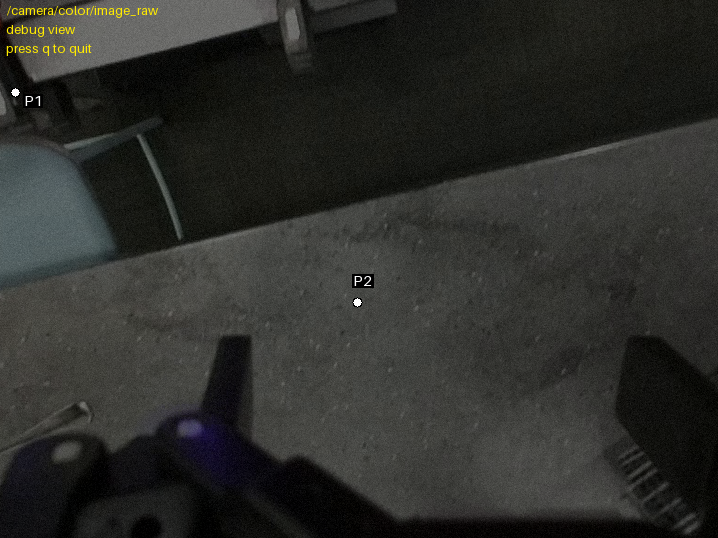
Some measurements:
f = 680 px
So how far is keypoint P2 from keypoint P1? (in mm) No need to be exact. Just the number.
287
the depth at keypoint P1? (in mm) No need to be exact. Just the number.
450
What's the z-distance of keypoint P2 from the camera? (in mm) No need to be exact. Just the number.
537
